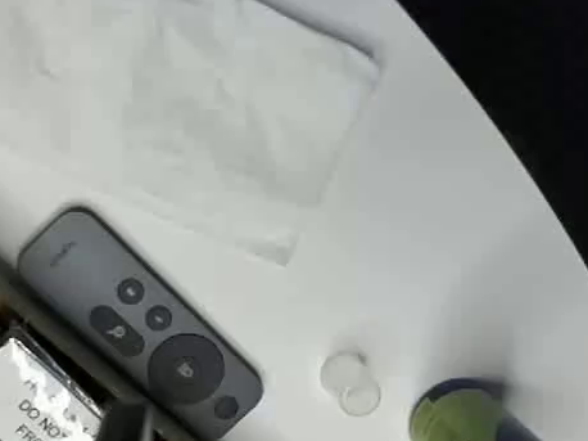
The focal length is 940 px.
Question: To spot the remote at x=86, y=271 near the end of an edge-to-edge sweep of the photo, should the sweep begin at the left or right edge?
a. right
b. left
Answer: a. right

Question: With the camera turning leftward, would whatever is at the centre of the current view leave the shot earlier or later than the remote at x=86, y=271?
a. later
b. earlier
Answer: b. earlier

